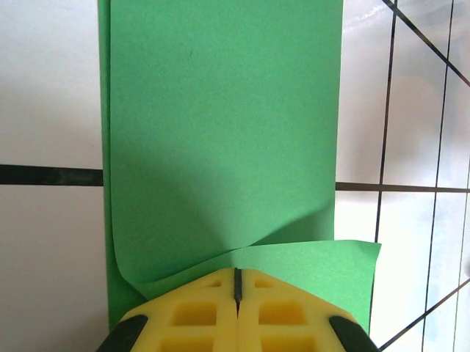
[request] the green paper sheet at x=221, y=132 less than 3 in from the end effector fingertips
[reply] Yep.
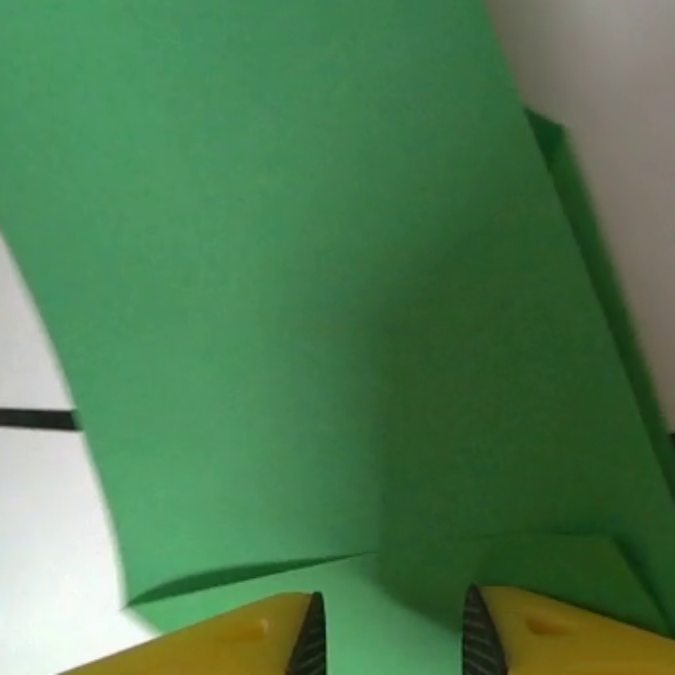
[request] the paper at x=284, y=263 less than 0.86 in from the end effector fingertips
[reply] Nope.
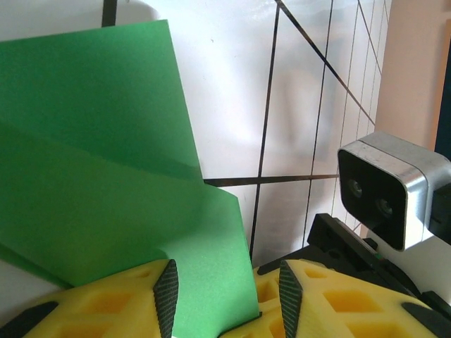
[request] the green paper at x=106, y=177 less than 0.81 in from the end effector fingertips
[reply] Nope.
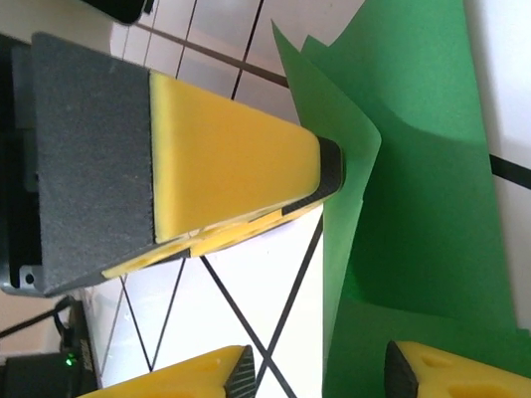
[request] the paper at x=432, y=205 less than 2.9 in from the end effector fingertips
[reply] Yep.
